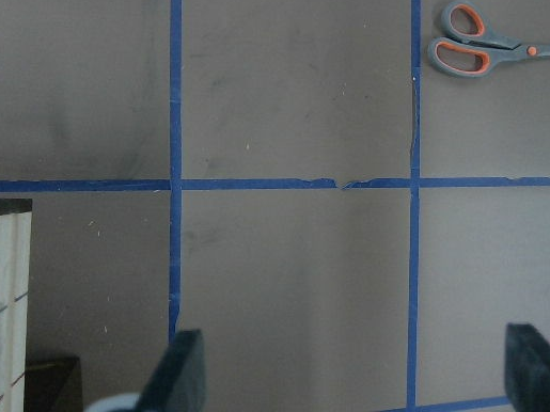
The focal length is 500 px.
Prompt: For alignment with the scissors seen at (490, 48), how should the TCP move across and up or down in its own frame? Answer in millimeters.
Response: right 171mm, up 134mm

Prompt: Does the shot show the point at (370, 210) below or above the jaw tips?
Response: above

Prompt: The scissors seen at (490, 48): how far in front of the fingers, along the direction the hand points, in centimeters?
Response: 38cm

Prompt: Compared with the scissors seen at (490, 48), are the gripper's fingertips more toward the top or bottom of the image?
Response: bottom

